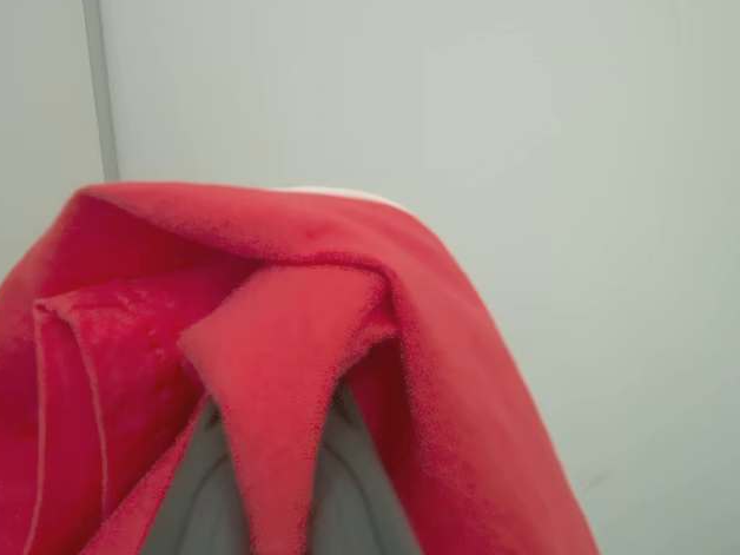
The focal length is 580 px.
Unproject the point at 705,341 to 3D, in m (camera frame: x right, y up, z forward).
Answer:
(0.320, -0.065, 0.632)

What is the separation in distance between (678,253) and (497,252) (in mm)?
165

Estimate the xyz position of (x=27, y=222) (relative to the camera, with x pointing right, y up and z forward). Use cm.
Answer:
(-47.4, 8.4, 76.4)

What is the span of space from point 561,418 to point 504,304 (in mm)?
148

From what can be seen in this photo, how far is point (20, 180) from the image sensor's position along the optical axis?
75.2cm

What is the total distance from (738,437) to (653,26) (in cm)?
39.9

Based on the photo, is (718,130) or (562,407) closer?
(718,130)

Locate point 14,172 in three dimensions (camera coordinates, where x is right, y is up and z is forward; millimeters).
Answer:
(-475, 148, 741)

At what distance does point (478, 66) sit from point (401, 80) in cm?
8.3

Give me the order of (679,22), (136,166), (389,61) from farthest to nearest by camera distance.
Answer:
(136,166) > (389,61) > (679,22)

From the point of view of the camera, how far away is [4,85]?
72.2cm

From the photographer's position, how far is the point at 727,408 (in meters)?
0.64

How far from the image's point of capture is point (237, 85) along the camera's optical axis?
2.548ft

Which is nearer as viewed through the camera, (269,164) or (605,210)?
(605,210)

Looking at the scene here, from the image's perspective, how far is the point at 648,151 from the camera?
61.4 cm

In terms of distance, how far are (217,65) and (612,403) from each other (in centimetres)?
62.4

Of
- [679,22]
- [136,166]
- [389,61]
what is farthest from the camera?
[136,166]

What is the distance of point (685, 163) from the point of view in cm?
60.5

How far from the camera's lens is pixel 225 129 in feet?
2.62

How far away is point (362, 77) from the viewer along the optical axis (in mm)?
709

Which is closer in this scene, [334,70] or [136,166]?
[334,70]

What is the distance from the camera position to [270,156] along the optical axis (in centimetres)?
78.1
